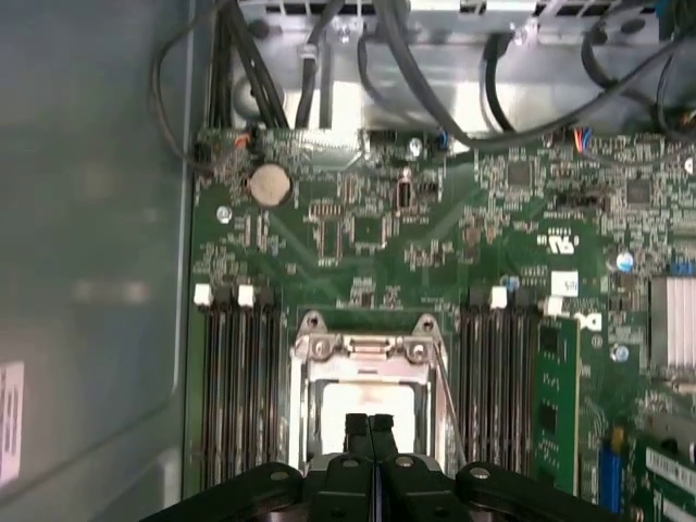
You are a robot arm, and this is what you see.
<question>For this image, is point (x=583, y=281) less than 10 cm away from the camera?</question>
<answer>no</answer>
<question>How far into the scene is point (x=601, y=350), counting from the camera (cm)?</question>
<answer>about 20.7 cm</answer>
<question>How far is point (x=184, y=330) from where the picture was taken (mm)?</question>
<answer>about 212 mm</answer>
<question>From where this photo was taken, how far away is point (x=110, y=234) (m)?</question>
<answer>about 0.153 m</answer>
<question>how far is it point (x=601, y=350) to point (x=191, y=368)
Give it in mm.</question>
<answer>about 200 mm</answer>
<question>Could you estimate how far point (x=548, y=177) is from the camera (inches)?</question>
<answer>about 8.3 in</answer>
